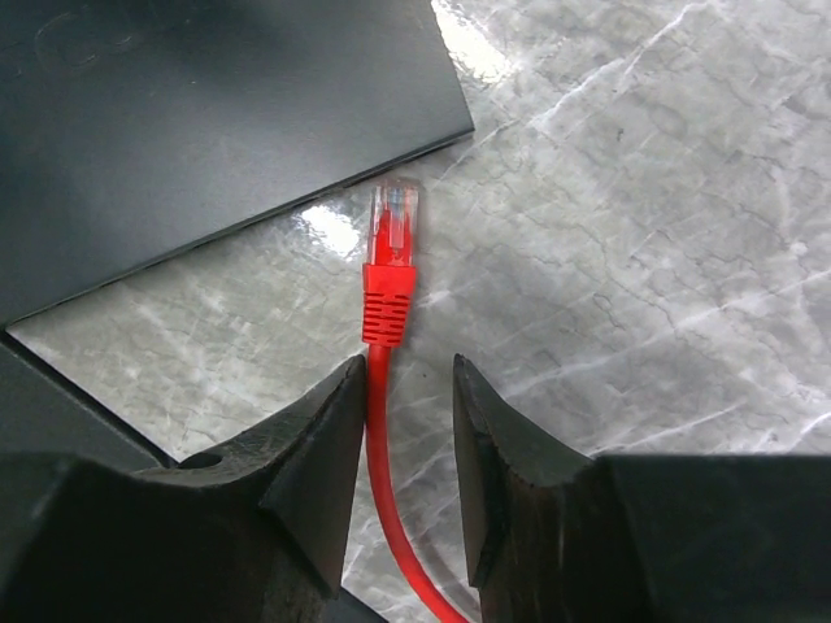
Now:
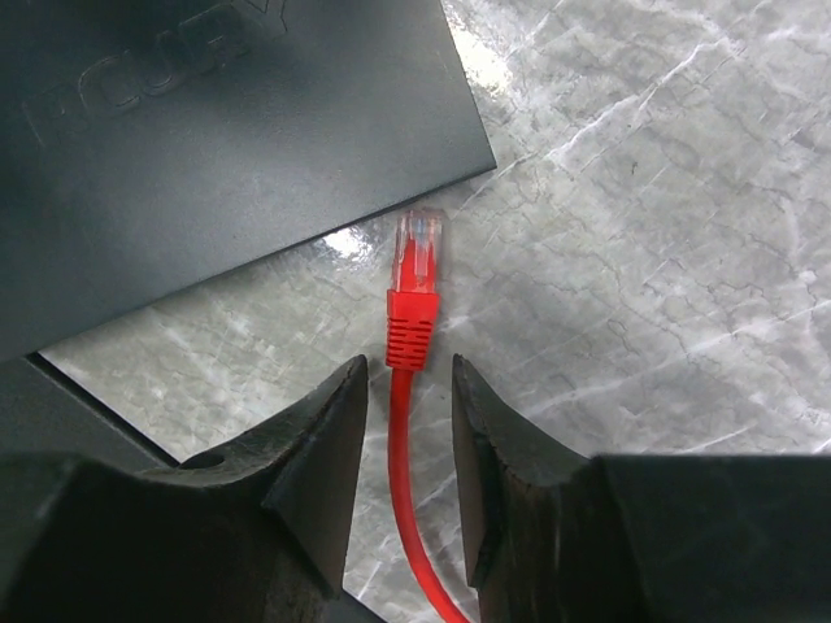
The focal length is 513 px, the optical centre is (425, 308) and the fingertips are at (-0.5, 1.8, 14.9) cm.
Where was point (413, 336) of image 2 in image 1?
[389, 311]
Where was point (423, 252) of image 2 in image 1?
[399, 223]
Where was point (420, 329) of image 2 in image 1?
[396, 303]
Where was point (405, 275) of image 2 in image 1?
[380, 248]
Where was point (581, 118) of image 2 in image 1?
[564, 83]
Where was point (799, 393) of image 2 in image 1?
[789, 370]
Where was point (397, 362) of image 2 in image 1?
[374, 338]
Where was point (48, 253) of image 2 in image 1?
[9, 223]
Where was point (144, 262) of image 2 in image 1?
[110, 232]
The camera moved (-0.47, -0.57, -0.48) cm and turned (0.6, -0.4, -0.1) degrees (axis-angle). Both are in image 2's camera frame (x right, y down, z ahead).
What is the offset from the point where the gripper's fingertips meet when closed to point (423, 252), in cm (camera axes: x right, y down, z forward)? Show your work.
Same point in image 1: (399, 223)
Lens distortion: small
Corrected for the turn = (399, 223) rotated by (-0.6, 0.4, 0.1) degrees = (403, 228)
Parallax in y = 228 - 252 = -24 px
Pixels from centre = 228 - 308 = -80 px
Depth = (focal length · move down - pixels from centre · move ahead) / parallax = (513 · (-0.57) - (-80) · (-0.48)) / (-24) = (-292.41 - 38.4) / (-24) = -330.81 / (-24) = 13.8 cm
Right of the camera = (x - centre x) · depth / focal length = (423 - 425) · 13.8 / 513 = -0.1 cm
Down from the camera = (y - centre y) · depth / focal length = (252 - 308) · 13.8 / 513 = -1.5 cm
From the fingertips = (right, down, depth) - fingertips = (-0.1, -1.5, 13.8) - (-0.5, 1.8, 14.9) = (0.4, -3.3, -1.1) cm
Would closing now pinch that exact spot? no
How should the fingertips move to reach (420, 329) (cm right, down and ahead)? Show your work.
Same point in image 1: (396, 303)
Lens distortion: small
Corrected for the turn = (396, 303) rotated by (-0.6, 0.4, 0.1) degrees = (400, 308)
Parallax in y = 308 - 329 = -21 px
Pixels from centre = 308 - 308 = 0 px
Depth = (focal length · move down - pixels from centre · move ahead) / parallax = (513 · (-0.57) - 0 · (-0.48)) / (-21) = (-292.41 - 0) / (-21) = -292.41 / (-21) = 13.9 cm
Right of the camera = (x - centre x) · depth / focal length = (420 - 425) · 13.9 / 513 = -0.1 cm
Down from the camera = (y - centre y) · depth / focal length = (329 - 308) · 13.9 / 513 = 0.6 cm
From the fingertips = (right, down, depth) - fingertips = (-0.1, 0.6, 13.9) - (-0.5, 1.8, 14.9) = (0.4, -1.2, -1.0) cm
Would closing now pinch that exact spot? maybe
